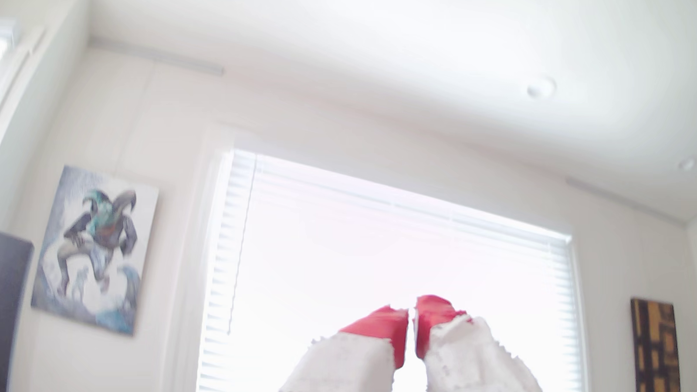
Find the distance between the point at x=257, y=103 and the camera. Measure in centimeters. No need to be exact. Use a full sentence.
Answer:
Seen from the camera, the point at x=257, y=103 lies at a depth of 226 cm.
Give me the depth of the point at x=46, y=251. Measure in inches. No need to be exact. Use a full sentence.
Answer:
From the lens, the point at x=46, y=251 is about 70 in away.
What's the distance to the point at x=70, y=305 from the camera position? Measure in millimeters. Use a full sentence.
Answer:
The range from the camera to the point at x=70, y=305 is 1718 mm.
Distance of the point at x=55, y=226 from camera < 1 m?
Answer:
No
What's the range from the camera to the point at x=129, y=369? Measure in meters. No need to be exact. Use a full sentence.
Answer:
The estimated depth of the point at x=129, y=369 from the camera is 1.68 m.
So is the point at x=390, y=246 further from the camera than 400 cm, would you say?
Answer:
No
